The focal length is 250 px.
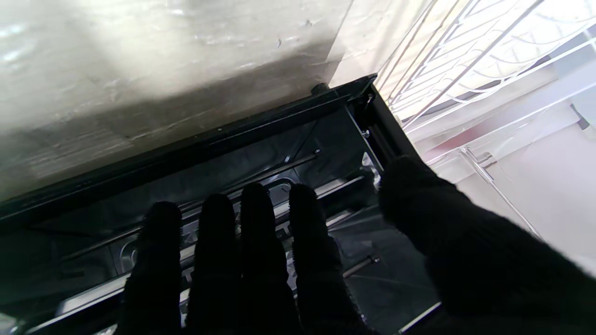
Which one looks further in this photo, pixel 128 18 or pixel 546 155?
pixel 546 155

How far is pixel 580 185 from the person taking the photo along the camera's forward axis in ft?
1.75

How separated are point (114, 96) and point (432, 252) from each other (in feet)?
0.49

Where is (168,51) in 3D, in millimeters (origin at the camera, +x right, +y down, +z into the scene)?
(-55, -53, 117)

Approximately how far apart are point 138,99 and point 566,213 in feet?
2.50

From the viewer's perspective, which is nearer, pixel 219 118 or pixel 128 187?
pixel 128 187

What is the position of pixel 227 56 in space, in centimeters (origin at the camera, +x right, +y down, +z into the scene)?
(-3.2, -6.0, 13.7)

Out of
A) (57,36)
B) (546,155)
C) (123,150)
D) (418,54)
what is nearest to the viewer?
(57,36)

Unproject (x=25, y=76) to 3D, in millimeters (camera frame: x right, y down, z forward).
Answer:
(-101, -35, 96)

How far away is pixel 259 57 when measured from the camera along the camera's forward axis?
0.493ft

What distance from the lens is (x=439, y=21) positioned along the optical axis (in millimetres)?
206

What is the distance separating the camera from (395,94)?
29.7cm

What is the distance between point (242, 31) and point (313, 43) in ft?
0.17

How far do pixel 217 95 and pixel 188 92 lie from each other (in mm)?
19

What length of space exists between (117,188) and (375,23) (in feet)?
0.64

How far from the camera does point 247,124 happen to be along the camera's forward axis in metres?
0.16

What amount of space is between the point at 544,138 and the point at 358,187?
67.1 centimetres

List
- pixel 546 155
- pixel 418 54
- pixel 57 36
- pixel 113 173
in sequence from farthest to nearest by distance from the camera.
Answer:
pixel 546 155
pixel 418 54
pixel 113 173
pixel 57 36

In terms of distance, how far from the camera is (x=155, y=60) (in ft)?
0.39

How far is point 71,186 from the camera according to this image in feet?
0.44

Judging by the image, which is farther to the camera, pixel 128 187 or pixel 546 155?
pixel 546 155

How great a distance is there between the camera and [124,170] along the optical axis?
143 millimetres

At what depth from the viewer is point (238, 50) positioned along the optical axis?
0.14 meters
